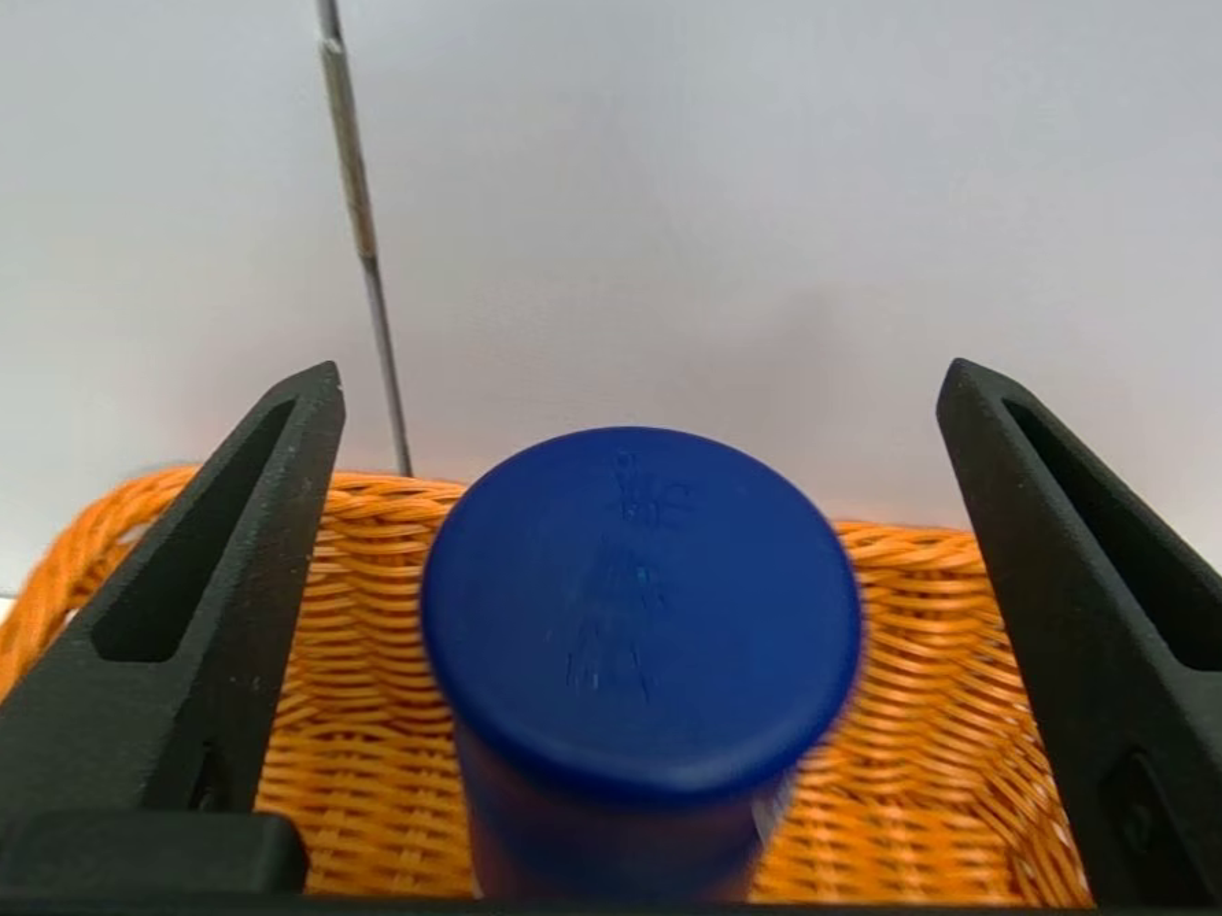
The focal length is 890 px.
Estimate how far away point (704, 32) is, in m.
0.16
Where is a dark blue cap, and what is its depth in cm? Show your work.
Position in the image: (642, 595)
Endpoints: (422, 600), (858, 631)
Apparent span = sqrt((858 - 422)^2 + (631 - 600)^2) = 437 px
True span: about 4.8 cm
Depth = focal length * true span / apparent span = 890 * 4.8 / 437 = 9.8 cm
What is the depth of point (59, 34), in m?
0.17
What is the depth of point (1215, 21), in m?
0.14
